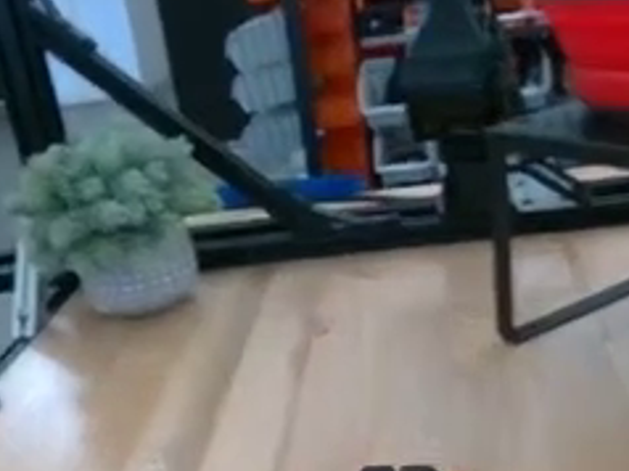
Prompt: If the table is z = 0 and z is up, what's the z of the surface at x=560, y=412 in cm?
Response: Measured up from the table, the surface at x=560, y=412 is at 0.0 centimeters.

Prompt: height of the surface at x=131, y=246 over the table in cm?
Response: Relative to the table, the height of the surface at x=131, y=246 is 7.1 centimeters.

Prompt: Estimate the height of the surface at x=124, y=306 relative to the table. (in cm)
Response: Measured up from the table, the surface at x=124, y=306 is at 2.1 centimeters.

